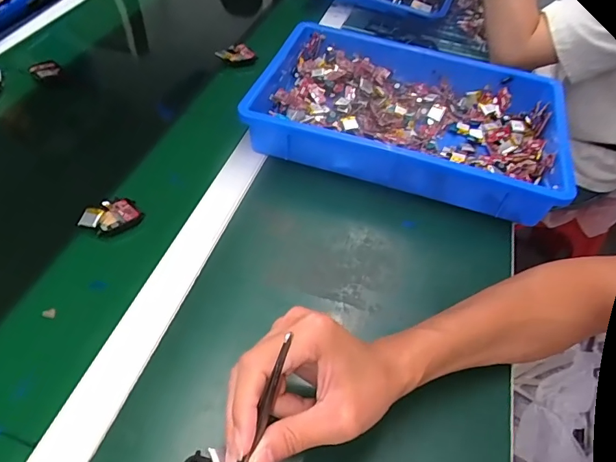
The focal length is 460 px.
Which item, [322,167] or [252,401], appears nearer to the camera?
[252,401]

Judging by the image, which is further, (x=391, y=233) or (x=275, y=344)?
(x=391, y=233)

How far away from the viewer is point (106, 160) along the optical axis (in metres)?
1.225

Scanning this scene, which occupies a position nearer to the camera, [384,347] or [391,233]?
[384,347]

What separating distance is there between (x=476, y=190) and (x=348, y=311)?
19.8cm

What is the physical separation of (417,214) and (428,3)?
49.1 cm

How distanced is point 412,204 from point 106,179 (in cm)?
98.5

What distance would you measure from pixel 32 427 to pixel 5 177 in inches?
40.32

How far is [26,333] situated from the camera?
15.45 inches

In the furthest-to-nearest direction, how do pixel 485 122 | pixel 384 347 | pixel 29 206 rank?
pixel 29 206, pixel 485 122, pixel 384 347

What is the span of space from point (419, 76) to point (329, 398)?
1.690 ft

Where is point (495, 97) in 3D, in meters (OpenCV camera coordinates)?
(0.262, -0.187, 0.636)

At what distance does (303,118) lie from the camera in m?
0.561

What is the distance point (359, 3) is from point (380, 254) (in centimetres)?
54.4

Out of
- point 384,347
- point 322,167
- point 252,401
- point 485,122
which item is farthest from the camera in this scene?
point 485,122

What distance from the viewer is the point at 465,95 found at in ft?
2.113

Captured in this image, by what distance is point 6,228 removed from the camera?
47.37 inches

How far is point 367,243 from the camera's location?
0.481 metres

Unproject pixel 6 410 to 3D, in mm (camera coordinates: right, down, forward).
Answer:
(-231, 137, 349)

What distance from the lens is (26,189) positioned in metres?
1.184

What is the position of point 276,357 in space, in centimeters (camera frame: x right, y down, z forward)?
(-1.8, 7.5, 26.8)

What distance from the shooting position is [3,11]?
2.189 ft

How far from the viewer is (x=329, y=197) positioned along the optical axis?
21.15 inches
